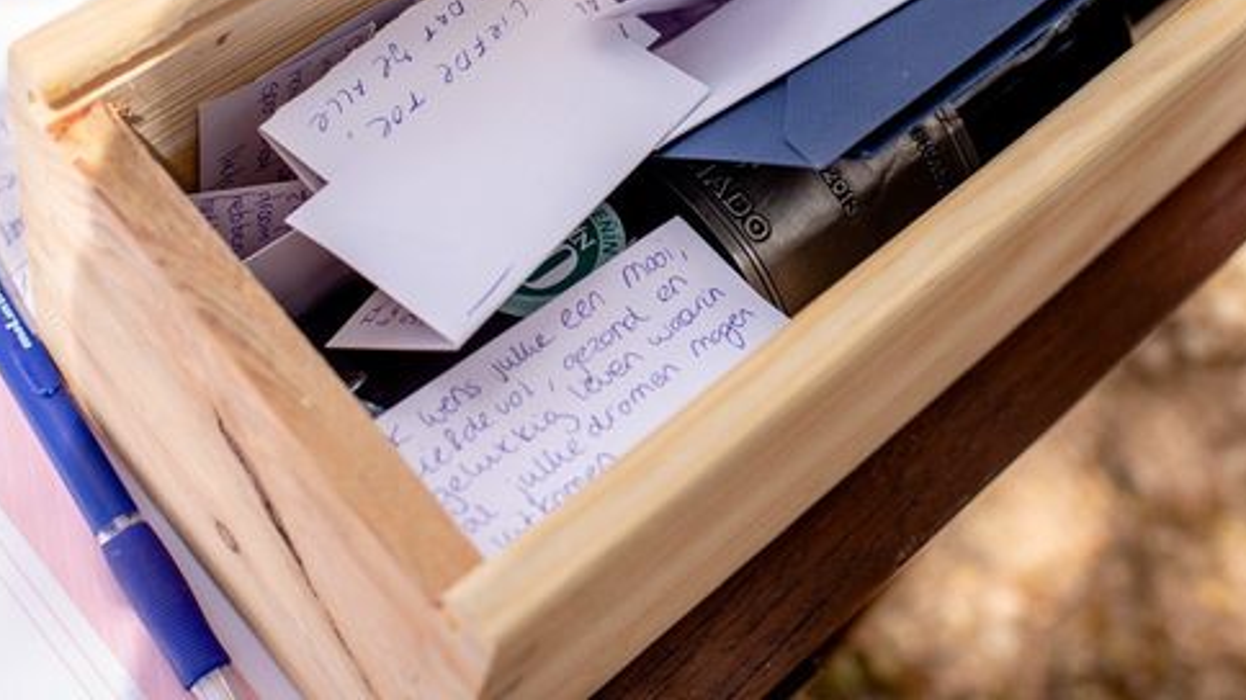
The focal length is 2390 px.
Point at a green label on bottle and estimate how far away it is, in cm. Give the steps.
Pixel: (570, 261)
Edges: (503, 312), (619, 220)
Apparent span = sqrt((619 - 503)^2 + (312 - 220)^2) = 148 px
Physical span ≈ 3.0 cm
Depth = focal length * physical span / apparent span = 2390 * 3.0 / 148 = 48.4 cm
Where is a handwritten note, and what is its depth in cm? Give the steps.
Pixel: (477, 132)
Edges: (333, 250), (621, 24)
Apparent span = sqrt((621 - 333)^2 + (250 - 24)^2) = 366 px
Physical span ≈ 7.2 cm
Depth = focal length * physical span / apparent span = 2390 * 7.2 / 366 = 47.0 cm
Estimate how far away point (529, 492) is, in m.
0.44
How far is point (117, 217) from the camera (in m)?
0.43
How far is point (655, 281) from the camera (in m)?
0.47
